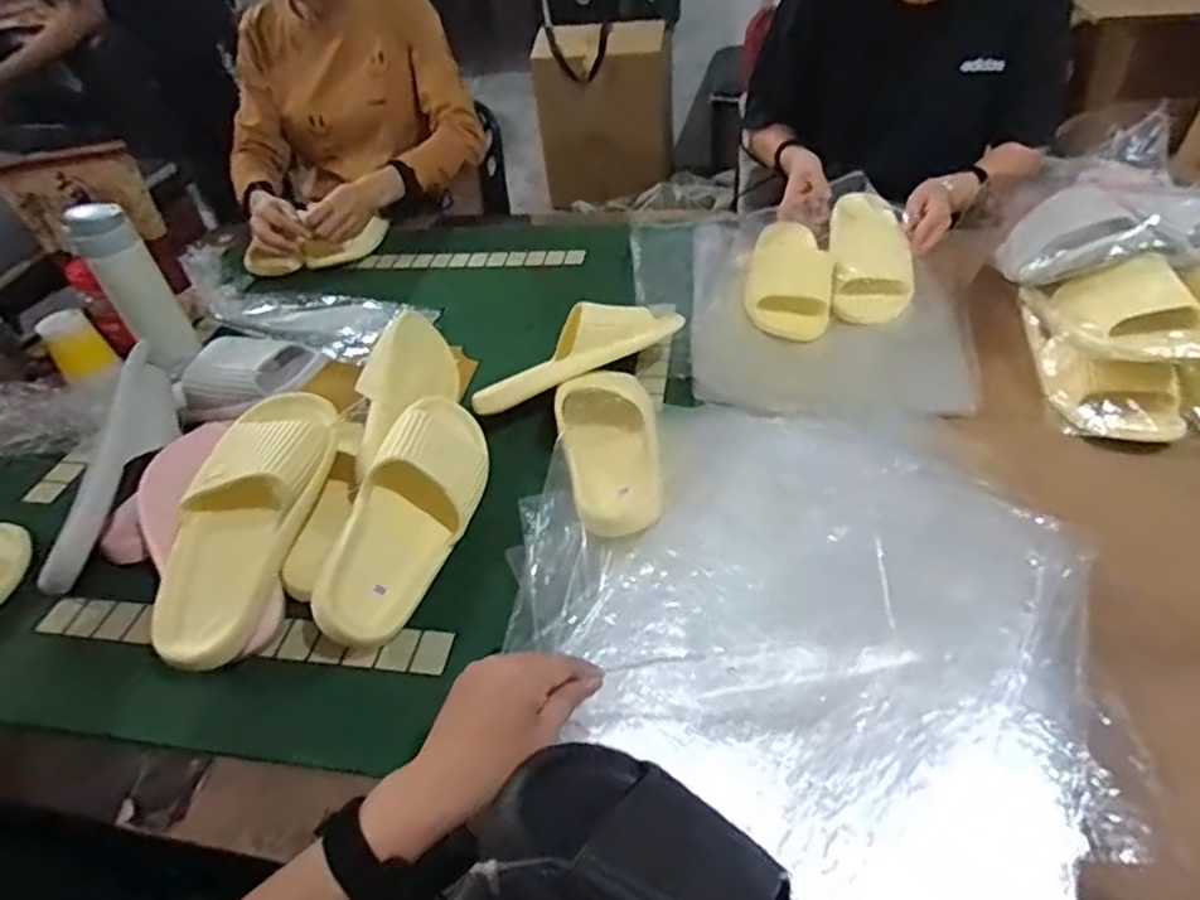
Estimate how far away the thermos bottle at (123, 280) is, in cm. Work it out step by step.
Edge pixels: (75, 206), (184, 369)
Actual size across the view ~ 25.5 cm
Apparent size = sqrt((184 - 75)**2 + (369 - 206)**2) = 196 px
Focal length ~ 700 px
Depth = focal length * actual size / apparent size = 700 * 25.5 / 196 = 91.1 cm
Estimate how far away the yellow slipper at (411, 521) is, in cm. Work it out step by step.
Edge pixels: (466, 409), (337, 643)
Actual size across the view ~ 25.1 cm
Apparent size = sqrt((466 - 337)**2 + (643 - 409)**2) = 267 px
Depth = focal length * actual size / apparent size = 700 * 25.1 / 267 = 65.8 cm
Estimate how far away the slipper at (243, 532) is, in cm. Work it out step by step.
Edge pixels: (288, 393), (190, 671)
Actual size across the view ~ 26.9 cm
Apparent size = sqrt((288 - 190)**2 + (671 - 393)**2) = 295 px
Depth = focal length * actual size / apparent size = 700 * 26.9 / 295 = 63.8 cm
